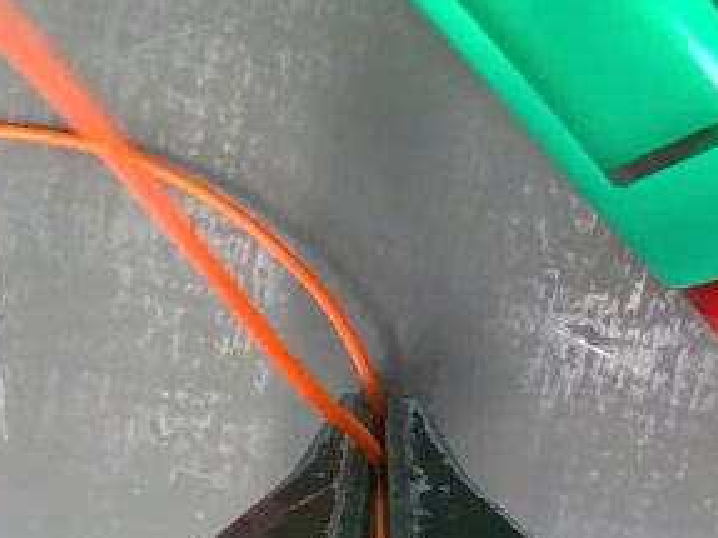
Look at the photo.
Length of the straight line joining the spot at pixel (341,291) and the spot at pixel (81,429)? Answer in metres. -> 0.047 metres
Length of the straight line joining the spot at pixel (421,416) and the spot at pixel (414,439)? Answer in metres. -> 0.011 metres
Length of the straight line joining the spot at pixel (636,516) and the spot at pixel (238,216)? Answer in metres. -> 0.079 metres
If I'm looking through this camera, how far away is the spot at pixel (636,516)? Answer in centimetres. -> 15.5 centimetres
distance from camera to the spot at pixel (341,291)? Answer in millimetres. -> 148 millimetres
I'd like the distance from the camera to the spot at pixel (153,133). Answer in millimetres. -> 143 millimetres
